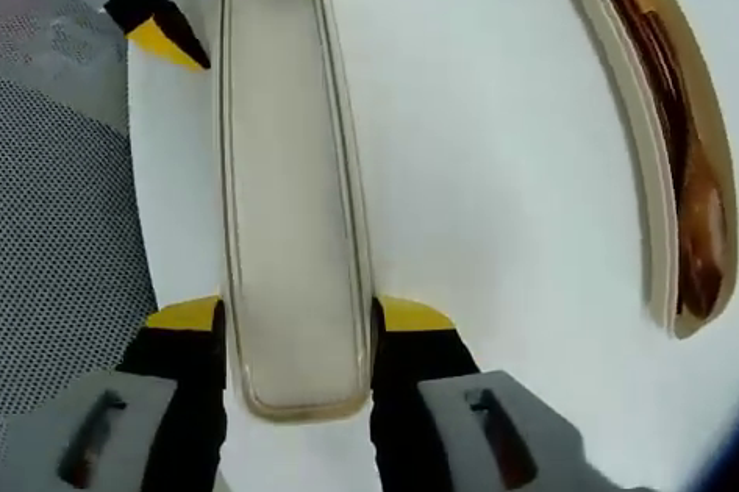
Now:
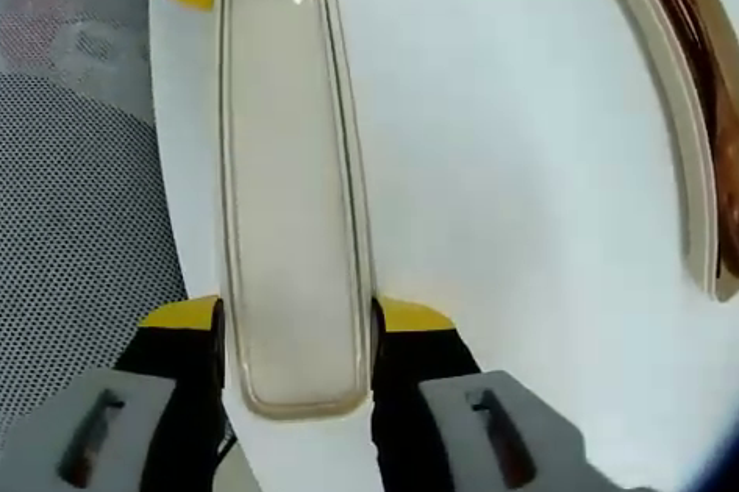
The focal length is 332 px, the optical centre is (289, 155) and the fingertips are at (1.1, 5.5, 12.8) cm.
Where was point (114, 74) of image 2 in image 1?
[90, 74]
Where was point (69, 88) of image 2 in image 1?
[46, 94]
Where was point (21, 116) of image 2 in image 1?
out of view
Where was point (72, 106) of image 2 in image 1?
[49, 113]
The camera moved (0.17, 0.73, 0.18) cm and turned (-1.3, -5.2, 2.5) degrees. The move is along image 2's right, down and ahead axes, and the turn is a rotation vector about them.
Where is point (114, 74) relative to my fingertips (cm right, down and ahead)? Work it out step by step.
Same point in image 1: (90, 74)
Lens distortion: too large to triangulate
Estimated depth ≈ 23.8 cm
Right of the camera ≈ -14.2 cm
Down from the camera ≈ -6.6 cm
Offset = (right, down, depth) - fingertips = (-14.2, -6.6, 23.8) - (1.1, 5.5, 12.8) = (-15.3, -12.1, 11.0) cm
Would the fingertips close on that exact spot? no
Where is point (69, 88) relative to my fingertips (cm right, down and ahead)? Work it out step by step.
Same point in image 1: (46, 94)
Lens distortion: too large to triangulate
Estimated depth ≈ 21.3 cm
Right of the camera ≈ -17.1 cm
Down from the camera ≈ -5.2 cm
Offset = (right, down, depth) - fingertips = (-17.1, -5.2, 21.3) - (1.1, 5.5, 12.8) = (-18.2, -10.7, 8.5) cm
Would the fingertips close on that exact spot? no
